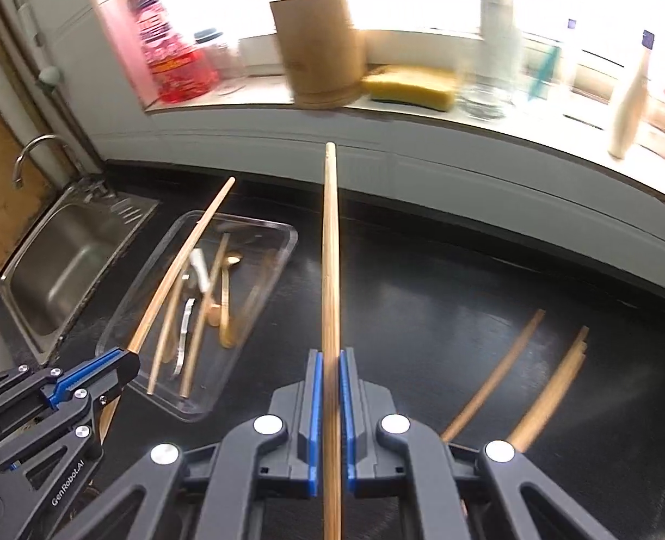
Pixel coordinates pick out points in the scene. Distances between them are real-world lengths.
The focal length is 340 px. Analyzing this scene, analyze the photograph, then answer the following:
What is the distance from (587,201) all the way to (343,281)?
31.5cm

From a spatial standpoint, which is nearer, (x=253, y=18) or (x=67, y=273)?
(x=253, y=18)

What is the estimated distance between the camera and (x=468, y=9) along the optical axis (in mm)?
270

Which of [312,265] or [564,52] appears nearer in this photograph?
[564,52]

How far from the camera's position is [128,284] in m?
0.478

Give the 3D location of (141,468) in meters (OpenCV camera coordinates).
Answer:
(-0.043, 0.045, 0.057)

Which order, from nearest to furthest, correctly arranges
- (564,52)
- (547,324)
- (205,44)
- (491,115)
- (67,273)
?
(564,52) < (491,115) < (547,324) < (205,44) < (67,273)

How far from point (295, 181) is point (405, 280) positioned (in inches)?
8.66

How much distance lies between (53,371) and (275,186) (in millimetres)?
419

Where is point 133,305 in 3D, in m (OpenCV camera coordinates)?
(-0.282, 0.049, 0.411)

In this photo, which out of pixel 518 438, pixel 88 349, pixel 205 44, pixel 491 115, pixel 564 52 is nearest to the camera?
pixel 564 52

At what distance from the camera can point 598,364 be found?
295 millimetres

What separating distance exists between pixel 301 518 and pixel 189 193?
1.856 feet

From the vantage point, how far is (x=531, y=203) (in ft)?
1.085

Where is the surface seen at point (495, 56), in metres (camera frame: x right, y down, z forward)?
(0.175, -0.231, 0.274)

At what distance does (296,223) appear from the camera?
491 mm

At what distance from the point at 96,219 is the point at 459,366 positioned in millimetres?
754

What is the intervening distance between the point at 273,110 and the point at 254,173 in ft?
0.470

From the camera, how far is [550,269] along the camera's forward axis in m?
0.369

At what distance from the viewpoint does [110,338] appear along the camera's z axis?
1.227 feet

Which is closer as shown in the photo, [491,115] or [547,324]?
[491,115]

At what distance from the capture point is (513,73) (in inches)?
10.75

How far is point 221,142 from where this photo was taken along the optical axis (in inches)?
19.16
